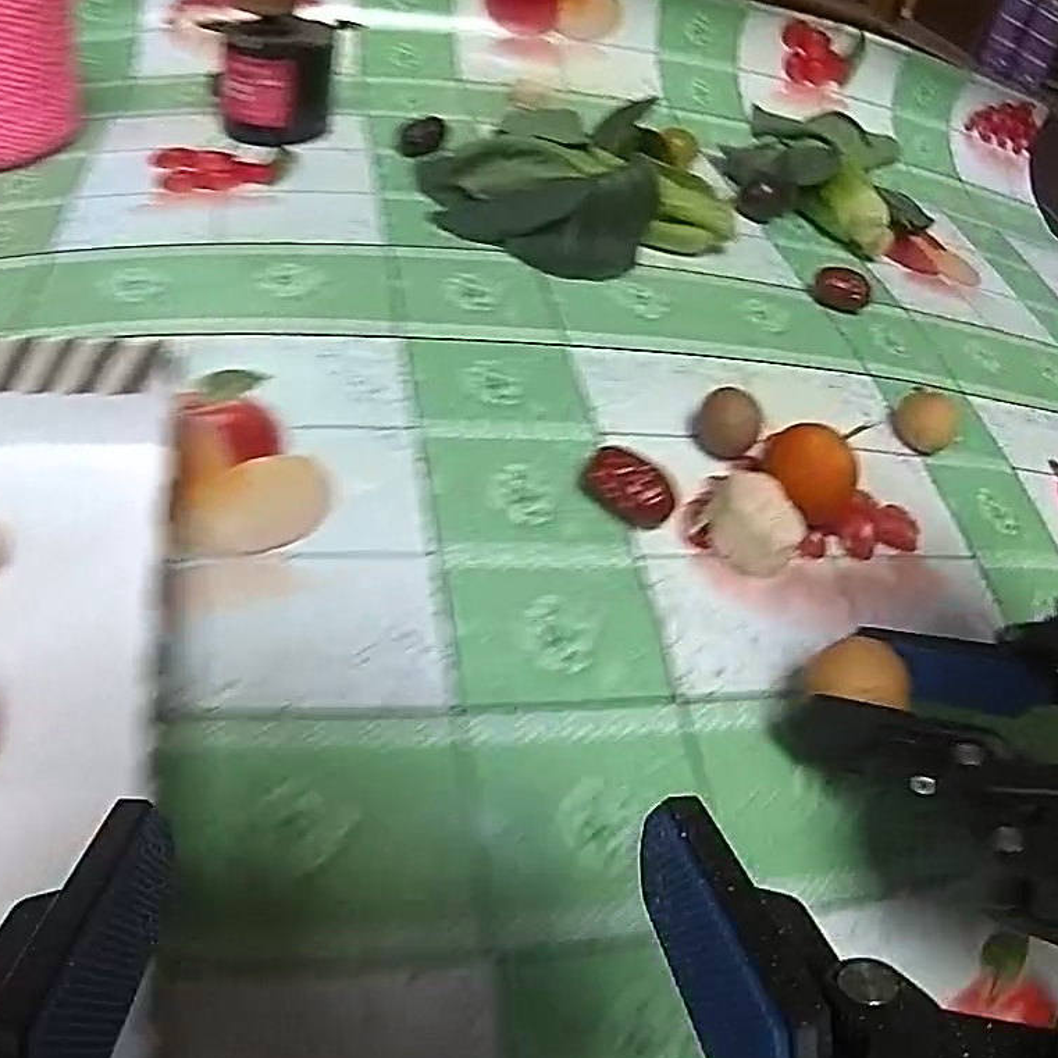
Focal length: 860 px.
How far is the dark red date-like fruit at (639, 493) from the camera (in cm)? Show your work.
Physical span: about 2.8 cm
Edge pixels: (588, 459), (670, 514)
Apparent span = sqrt((670 - 588)^2 + (514 - 459)^2) = 99 px
Distance = focal length * physical span / apparent span = 860 * 2.8 / 99 = 24.3 cm
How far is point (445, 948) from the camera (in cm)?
16.7
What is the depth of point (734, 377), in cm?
29.5
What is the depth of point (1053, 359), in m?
0.362
